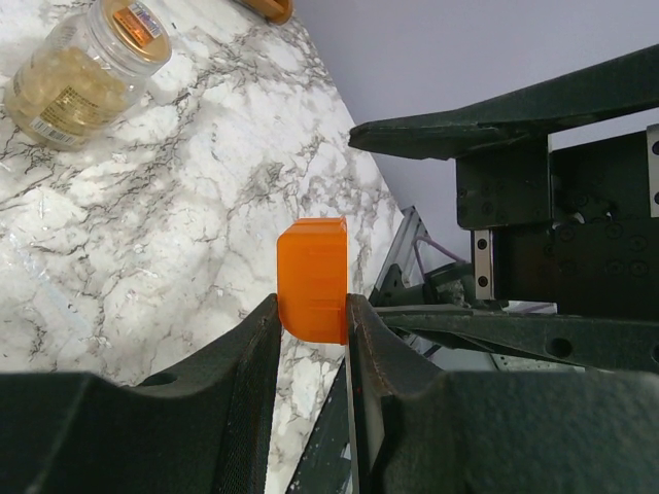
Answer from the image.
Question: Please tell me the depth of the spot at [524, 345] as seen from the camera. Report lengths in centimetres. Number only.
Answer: 15.3

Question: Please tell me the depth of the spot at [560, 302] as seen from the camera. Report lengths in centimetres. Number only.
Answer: 17.5

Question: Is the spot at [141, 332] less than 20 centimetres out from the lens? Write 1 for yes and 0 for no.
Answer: 0

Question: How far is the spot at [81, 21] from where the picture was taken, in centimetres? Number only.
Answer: 19.9

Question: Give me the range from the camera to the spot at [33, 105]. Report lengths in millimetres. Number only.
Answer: 220

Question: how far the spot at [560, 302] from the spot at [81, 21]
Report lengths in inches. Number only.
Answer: 10.4

